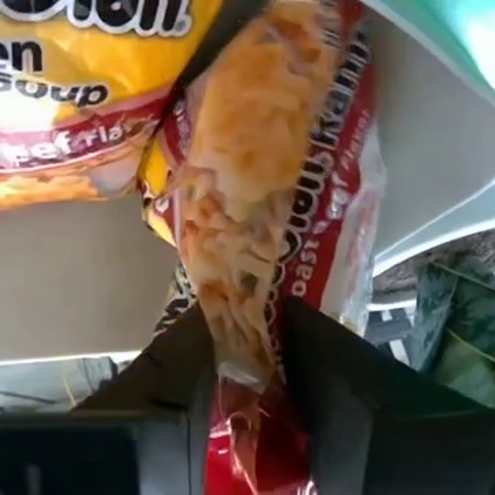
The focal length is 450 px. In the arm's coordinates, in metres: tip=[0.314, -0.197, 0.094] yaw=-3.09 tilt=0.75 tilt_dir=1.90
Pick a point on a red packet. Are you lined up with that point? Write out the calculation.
Red packet: pixel (260, 206)
Spot straight below the gripper: (200, 129)
Offset right in the image ≈ 0.002 m
Offset up in the image ≈ 0.025 m (as if seen from straight overhead; perspective puts the point's pixel below the landing spot)
Image right, in the arm's axes = (cos(yaw), sin(yaw)) = (cos(-3.09), sin(-3.09)) = (-0.999, -0.052)
Image up, in the arm's axes = (-sin(yaw), cos(yaw)) = (0.052, -0.999)
Move = offset right × image right + offset up × image up = 0.002 × (-0.999, -0.052) + 0.025 × (0.052, -0.999) = (-0.001, -0.025) m
New position = tip + move = (0.314, -0.197) + (-0.001, -0.025) = (0.313, -0.222) m
Distance to move = √((-0.001)² + (-0.025)²) = 0.025 m
Lined up (within 0.02 m)? 0.025 ≥ 0.02, so no
